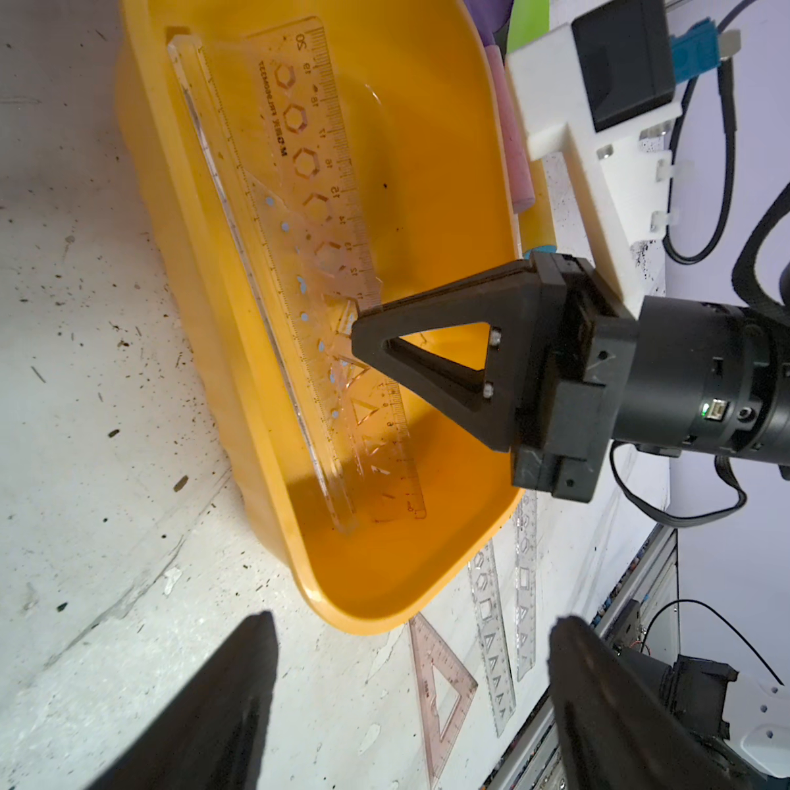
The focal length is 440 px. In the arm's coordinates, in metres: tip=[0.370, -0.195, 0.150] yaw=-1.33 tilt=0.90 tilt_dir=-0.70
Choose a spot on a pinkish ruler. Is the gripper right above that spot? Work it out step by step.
Pinkish ruler: pixel (319, 205)
Where the gripper would land: (194, 520)
Offset right in the image ~ 0.047 m
Offset up in the image ~ 0.134 m
Image right, in the arm's axes = (cos(yaw), sin(yaw)) = (cos(-1.33), sin(-1.33)) = (0.238, -0.971)
Image up, in the arm's axes = (-sin(yaw), cos(yaw)) = (0.971, 0.238)
Move = offset right * image right + offset up * image up = 0.047 * (0.238, -0.971) + 0.134 * (0.971, 0.238) = (0.141, -0.014) m
Target = tip + move = (0.370, -0.195) + (0.141, -0.014) = (0.511, -0.209) m
Length of the move = sqrt(0.141**2 + (-0.014)**2) = 0.142 m
Lined up (within 0.02 m)? 0.142 >= 0.02, so no
